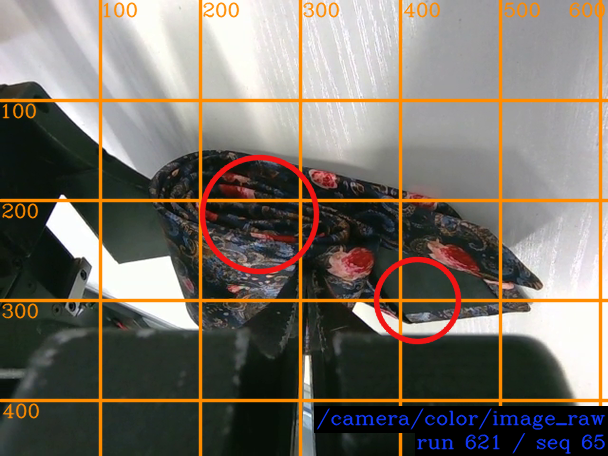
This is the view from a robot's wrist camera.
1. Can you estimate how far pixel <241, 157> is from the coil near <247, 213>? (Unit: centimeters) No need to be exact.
3 cm
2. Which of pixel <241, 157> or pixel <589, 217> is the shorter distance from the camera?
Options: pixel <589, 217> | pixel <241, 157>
pixel <589, 217>
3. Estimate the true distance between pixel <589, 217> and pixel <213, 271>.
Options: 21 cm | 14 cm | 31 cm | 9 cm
14 cm
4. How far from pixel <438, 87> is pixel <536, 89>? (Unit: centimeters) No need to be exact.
3 cm
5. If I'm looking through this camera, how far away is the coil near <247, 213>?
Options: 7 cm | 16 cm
16 cm
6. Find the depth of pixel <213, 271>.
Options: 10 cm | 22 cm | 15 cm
15 cm
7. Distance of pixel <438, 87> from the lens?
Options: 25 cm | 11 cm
11 cm
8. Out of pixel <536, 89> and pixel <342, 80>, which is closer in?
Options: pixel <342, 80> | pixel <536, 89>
pixel <536, 89>
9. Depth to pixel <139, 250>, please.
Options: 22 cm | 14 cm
22 cm
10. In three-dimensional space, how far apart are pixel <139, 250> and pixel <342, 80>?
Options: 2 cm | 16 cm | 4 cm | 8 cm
16 cm
